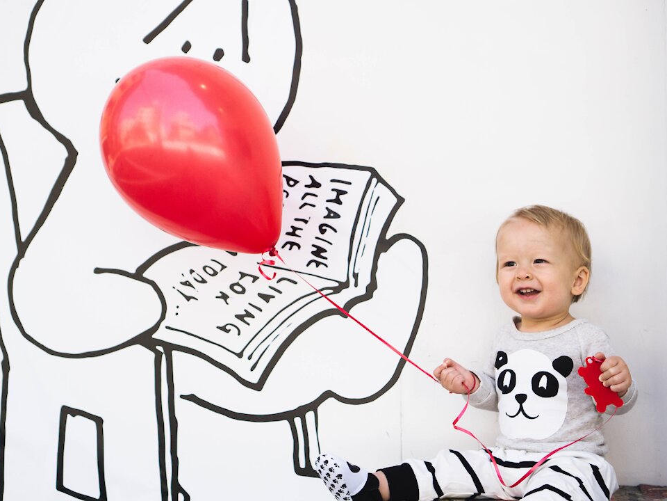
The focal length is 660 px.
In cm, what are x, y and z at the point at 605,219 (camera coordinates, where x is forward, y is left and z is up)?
(143, -59, 7)

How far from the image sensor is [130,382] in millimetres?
1615

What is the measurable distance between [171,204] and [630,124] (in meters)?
0.98

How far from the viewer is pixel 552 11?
4.85 ft

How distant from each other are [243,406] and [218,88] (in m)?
0.73

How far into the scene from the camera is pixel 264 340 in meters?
1.57

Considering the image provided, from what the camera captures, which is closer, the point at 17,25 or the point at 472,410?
the point at 472,410

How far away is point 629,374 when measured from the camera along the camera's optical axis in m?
1.22

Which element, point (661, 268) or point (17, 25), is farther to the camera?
point (17, 25)

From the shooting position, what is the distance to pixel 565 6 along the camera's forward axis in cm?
147

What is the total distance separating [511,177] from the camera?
4.86ft

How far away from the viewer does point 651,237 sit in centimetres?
141

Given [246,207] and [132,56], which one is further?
[132,56]

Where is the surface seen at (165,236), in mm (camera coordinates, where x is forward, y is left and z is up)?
(1637, 411, 35)

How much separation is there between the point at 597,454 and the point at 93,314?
1.19 meters

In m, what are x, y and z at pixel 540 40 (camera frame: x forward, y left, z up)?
(1.48, -0.46, 0.47)

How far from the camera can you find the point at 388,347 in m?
1.52

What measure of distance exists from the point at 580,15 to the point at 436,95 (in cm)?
36

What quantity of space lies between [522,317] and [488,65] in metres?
0.57

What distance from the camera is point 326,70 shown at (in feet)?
5.16

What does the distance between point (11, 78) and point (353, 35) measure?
0.89 meters
